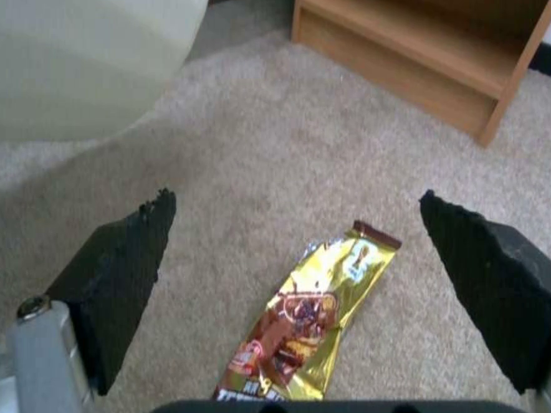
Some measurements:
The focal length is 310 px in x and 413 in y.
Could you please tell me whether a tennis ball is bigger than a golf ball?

Yes, a tennis ball is bigger than a golf ball.

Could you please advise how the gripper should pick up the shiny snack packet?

Close the fingers gently across its narrow width so that the packet and anything inside aren't crushed.

Estimate the distance from the camera to the spot at (x=153, y=183). (Unit: centimeters)

Roughly 34.8 cm.

How much farther into the scene does the spot at (x=266, y=208) lie than the spot at (x=429, y=382), in centimeters?

The spot at (x=266, y=208) is farther by 9.6 cm.

At what distance from the camera does the spot at (x=512, y=351) appear, in centimeters?

The camera is 8.2 cm from the spot at (x=512, y=351).

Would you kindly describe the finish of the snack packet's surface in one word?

Shiny

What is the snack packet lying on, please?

A beige carpeted floor

Am I right that the gold snack wrapper at (x=312, y=309) is closer to the camera than the spot at (x=382, y=9), or not? Answer yes or no.

Yes.

